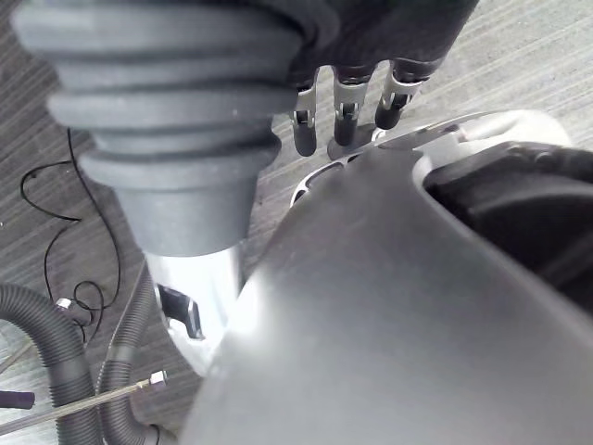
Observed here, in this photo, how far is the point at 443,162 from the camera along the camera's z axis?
0.114m

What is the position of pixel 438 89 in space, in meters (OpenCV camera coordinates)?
(0.293, -0.281, 0.550)

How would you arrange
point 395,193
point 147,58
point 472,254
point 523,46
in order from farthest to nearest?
point 523,46, point 395,193, point 472,254, point 147,58

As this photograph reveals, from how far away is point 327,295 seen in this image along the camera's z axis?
0.173ft

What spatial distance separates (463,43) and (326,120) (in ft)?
0.940

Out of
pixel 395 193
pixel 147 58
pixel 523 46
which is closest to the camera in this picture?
pixel 147 58

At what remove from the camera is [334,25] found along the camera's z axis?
0.254ft

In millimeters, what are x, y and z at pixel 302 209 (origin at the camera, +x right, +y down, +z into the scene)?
(6, -11, 128)

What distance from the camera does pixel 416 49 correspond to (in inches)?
4.14

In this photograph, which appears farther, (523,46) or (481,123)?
(523,46)

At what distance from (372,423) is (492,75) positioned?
0.700 metres

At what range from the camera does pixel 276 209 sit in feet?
2.215

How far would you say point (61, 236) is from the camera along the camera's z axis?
2.560 feet

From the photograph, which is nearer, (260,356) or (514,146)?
(260,356)

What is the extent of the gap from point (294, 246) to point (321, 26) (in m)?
0.057

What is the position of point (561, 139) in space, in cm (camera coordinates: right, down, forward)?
(14.0, -4.8, 14.3)

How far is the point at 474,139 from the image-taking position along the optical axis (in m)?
0.114

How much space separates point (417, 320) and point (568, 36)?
0.770 metres

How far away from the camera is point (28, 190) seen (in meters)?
0.766

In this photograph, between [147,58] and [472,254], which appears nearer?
[147,58]

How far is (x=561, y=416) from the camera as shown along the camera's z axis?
3.8cm

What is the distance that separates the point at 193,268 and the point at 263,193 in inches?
24.75

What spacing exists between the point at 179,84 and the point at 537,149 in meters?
0.109
